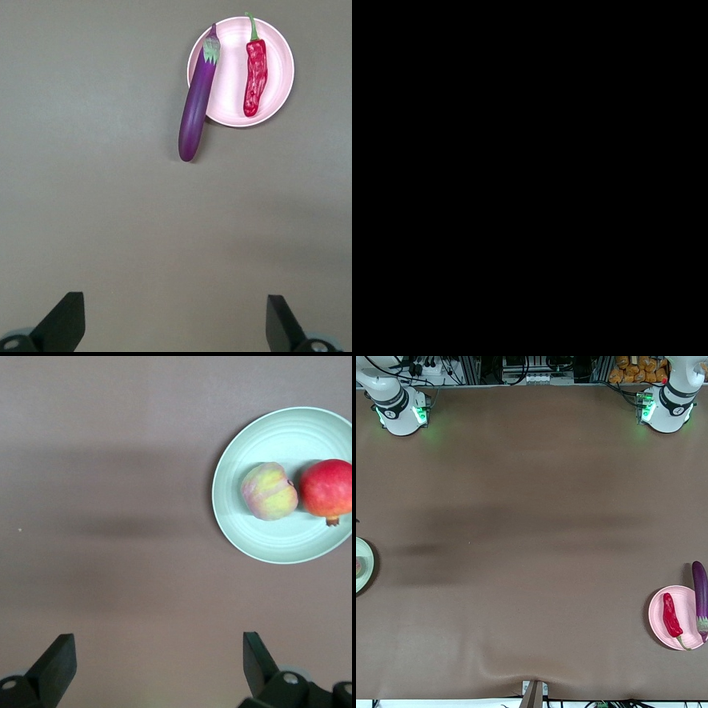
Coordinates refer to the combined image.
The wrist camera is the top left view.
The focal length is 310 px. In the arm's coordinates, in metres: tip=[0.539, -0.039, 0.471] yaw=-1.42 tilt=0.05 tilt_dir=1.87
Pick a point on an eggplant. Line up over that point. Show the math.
Eggplant: pixel (198, 107)
Going straight down, the gripper lands at: (201, 203)
Gap right in the picture ~ 0.000 m
Gap up in the picture ~ 0.180 m
Picture right, in the arm's axes = (cos(yaw), sin(yaw)) = (cos(-1.42), sin(-1.42)) = (0.150, -0.989)
Picture up, in the arm's axes = (-sin(yaw), cos(yaw)) = (0.989, 0.150)
Move = gap right * picture right + gap up * picture up = 0.000 * (0.150, -0.989) + 0.180 * (0.989, 0.150) = (0.178, 0.027) m
Goal = tip + move = (0.539, -0.039) + (0.178, 0.027) = (0.717, -0.012) m
Length of the move = sqrt(0.178**2 + 0.027**2) = 0.180 m
Already lined up (within 0.02 m)? 0.180 >= 0.02, so no
